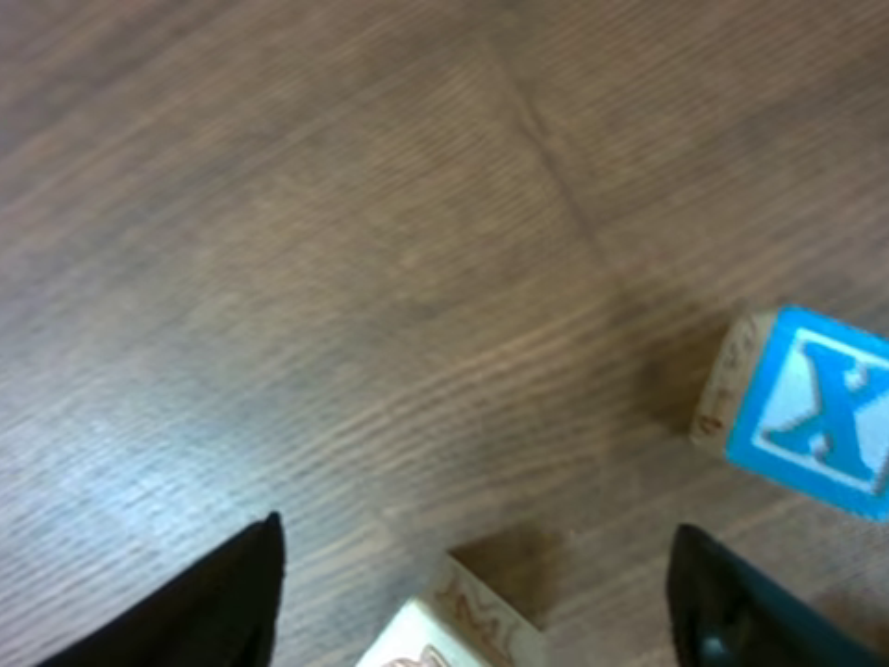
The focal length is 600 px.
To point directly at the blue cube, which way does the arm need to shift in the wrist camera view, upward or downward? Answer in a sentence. In this camera frame, the fingers aim at the blue cube once they move up.
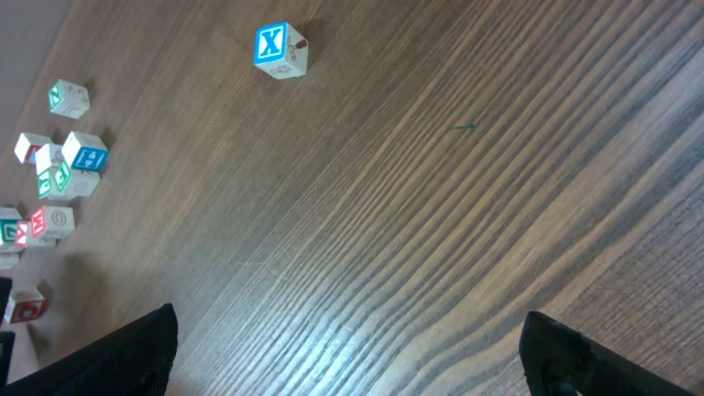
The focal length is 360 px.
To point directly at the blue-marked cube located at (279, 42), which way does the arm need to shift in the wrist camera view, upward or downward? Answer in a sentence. In this camera frame, the fingers aim at the blue-marked cube located at (279, 42) once they move up.
